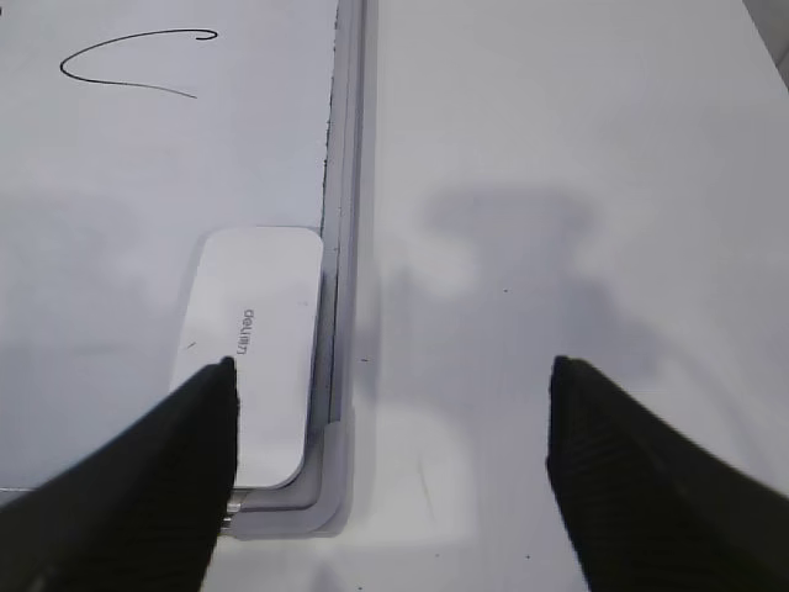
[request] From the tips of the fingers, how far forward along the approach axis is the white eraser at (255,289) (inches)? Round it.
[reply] ~7 in.
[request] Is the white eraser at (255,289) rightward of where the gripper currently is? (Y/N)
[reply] N.
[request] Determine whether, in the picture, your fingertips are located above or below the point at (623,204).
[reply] Below.
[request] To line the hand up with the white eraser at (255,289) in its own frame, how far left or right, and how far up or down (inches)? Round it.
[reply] Left 2 in, down 2 in.
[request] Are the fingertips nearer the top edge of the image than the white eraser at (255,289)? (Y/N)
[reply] N.
